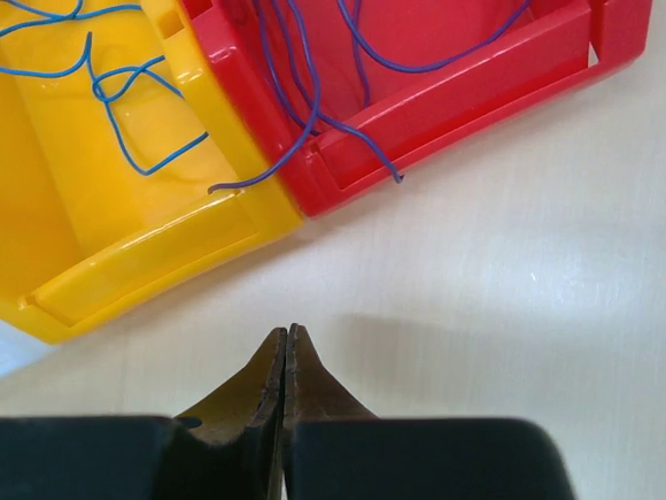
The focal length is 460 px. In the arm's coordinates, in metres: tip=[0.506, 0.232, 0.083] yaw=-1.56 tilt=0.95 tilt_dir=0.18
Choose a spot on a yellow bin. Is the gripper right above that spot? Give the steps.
Yellow bin: at (56, 238)
Going straight down, the gripper lands at: (320, 329)
Offset right in the picture: about -0.119 m
Offset up in the picture: about 0.042 m
Picture right, in the arm's axes = (cos(yaw), sin(yaw)) = (cos(-1.56), sin(-1.56)) = (0.011, -1.000)
Picture up, in the arm's axes = (-sin(yaw), cos(yaw)) = (1.000, 0.011)
Move = offset right * picture right + offset up * picture up = -0.119 * (0.011, -1.000) + 0.042 * (1.000, 0.011) = (0.041, 0.119) m
New position = tip + move = (0.506, 0.232) + (0.041, 0.119) = (0.547, 0.351) m
Distance to move = sqrt(0.041^2 + 0.119^2) = 0.126 m
Lined up (within 0.02 m)? 0.126 >= 0.02, so no
